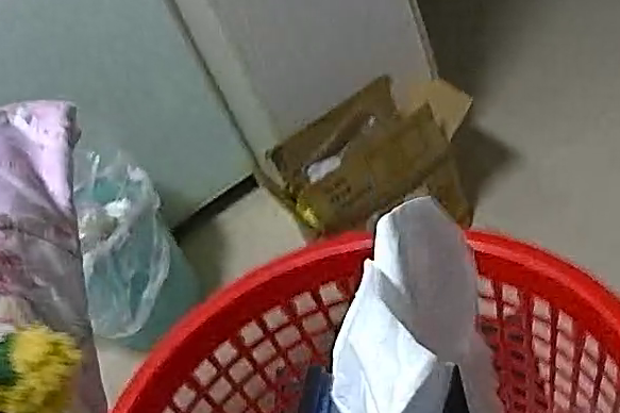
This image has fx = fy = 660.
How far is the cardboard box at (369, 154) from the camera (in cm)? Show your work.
Actual size ≈ 29.6 cm
Edges: (271, 163), (451, 148)
Size in the image = √((451 − 271)² + (163 − 148)²) = 181 px
Depth = focal length × actual size / size in the image = 660 × 29.6 / 181 = 107.9 cm
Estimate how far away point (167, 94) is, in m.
1.188
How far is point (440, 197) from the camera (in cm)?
109.2
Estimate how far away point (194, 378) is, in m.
0.248
